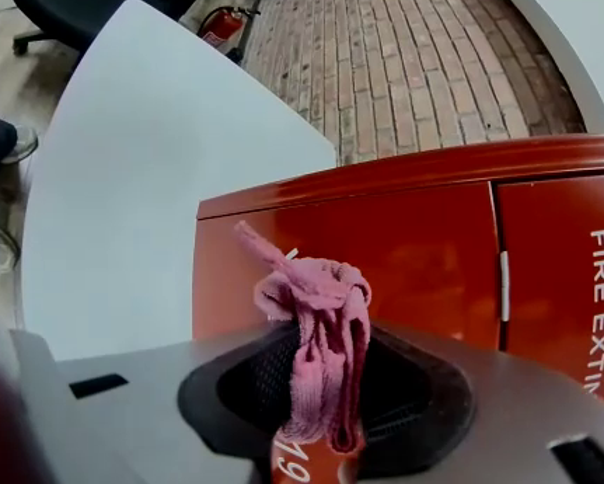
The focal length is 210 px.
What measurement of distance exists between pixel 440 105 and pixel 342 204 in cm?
57.2

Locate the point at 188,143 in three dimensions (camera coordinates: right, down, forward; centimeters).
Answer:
(-15.1, -12.2, 24.5)

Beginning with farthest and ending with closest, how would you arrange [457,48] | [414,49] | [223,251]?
1. [414,49]
2. [457,48]
3. [223,251]

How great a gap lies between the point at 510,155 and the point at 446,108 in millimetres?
537

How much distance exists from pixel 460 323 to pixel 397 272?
0.142 ft

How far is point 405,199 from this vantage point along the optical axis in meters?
0.110

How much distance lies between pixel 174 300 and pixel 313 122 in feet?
2.228

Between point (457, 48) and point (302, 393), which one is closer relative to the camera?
point (302, 393)

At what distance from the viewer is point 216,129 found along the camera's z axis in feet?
0.911

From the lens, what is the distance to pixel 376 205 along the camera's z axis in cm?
12.0

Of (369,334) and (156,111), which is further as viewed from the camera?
(156,111)

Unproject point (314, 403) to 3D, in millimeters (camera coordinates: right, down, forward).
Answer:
(4, 79, 93)

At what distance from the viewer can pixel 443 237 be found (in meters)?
0.098

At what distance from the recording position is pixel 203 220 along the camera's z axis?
0.718 feet

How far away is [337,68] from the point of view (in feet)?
2.054

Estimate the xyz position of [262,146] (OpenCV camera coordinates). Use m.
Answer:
(-0.074, -0.169, 0.358)

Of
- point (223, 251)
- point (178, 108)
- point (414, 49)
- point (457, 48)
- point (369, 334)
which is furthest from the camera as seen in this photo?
point (414, 49)

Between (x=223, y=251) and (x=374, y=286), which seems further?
(x=223, y=251)

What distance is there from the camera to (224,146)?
0.954ft

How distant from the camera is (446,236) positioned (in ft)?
0.319

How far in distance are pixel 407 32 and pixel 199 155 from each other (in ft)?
2.657

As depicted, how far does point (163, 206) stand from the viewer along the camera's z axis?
22.4 centimetres

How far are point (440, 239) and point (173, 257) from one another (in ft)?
0.856
